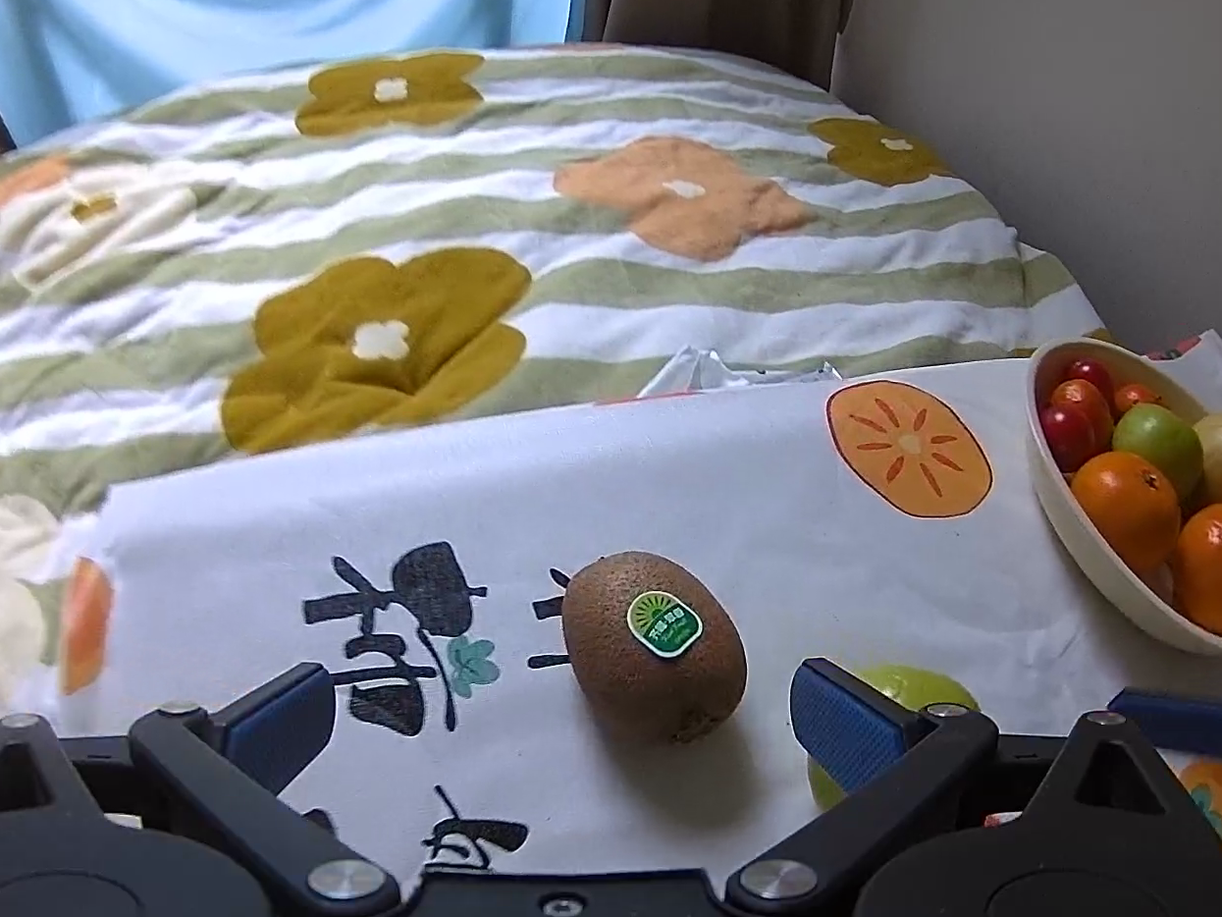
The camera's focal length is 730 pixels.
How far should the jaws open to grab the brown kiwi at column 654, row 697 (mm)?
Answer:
47mm.
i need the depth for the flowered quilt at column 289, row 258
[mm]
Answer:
673mm.
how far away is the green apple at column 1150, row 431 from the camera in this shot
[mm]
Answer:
260mm.
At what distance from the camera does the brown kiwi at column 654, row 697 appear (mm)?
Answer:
196mm.
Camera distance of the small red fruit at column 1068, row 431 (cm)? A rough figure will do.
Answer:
27cm.
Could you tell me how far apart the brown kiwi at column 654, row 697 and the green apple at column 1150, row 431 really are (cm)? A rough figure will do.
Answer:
27cm.
